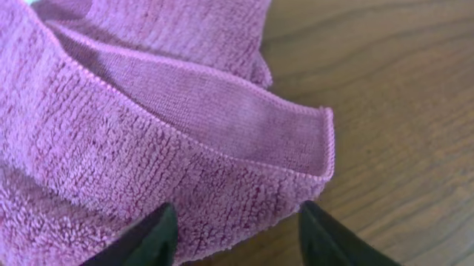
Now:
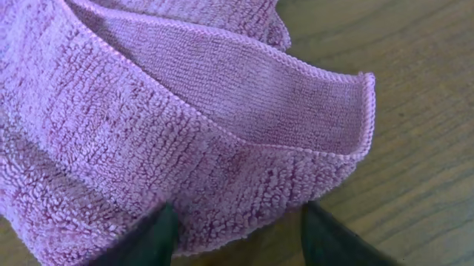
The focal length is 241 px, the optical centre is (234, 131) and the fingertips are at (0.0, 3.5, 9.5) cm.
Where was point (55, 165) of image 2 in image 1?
[41, 190]
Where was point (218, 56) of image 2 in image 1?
[204, 91]
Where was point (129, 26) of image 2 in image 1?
[122, 61]
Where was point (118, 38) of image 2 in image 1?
[112, 72]
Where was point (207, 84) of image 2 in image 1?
[194, 117]
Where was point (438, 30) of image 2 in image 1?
[400, 76]
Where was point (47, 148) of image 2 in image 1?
[33, 174]
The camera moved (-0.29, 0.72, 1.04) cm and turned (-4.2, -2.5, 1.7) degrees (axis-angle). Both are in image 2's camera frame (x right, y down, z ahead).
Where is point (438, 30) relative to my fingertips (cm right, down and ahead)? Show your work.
In image 1: (400, 76)
Lens distortion: small
With the camera's turn undone = (400, 76) rotated by (4.2, 2.5, -1.7) degrees = (418, 50)
Disparity in x = 418 - 438 = -20 px
Pixels from centre = 418 - 234 = 184 px
Depth = (focal length · move right - pixels from centre · move ahead) / disparity = (241 · (-0.29) - 184 · 1.04) / (-20) = (-69.89 - 191.36) / (-20) = -261.25 / (-20) = 13.1 cm
Right of the camera ≈ 11.2 cm
Down from the camera ≈ -5.6 cm
Offset = (right, down, depth) - fingertips = (11.2, -5.6, 13.1) - (0.0, 3.5, 9.5) = (11.2, -9.1, 3.6) cm
Between the fingers? no
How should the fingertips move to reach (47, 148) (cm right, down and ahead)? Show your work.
In image 1: (33, 174)
Lens distortion: small, but the point shifts too little to triangulate reliably
Depth by eye ≈ 10.7 cm
Right of the camera = (x - centre x) · depth / focal length = (47 - 234) · 10.7 / 241 = -8.3 cm
Down from the camera = (y - centre y) · depth / focal length = (148 - 131) · 10.7 / 241 = 0.8 cm
Offset = (right, down, depth) - fingertips = (-8.3, 0.8, 10.7) - (0.0, 3.5, 9.5) = (-8.3, -2.7, 1.2) cm
Between the fingers? no
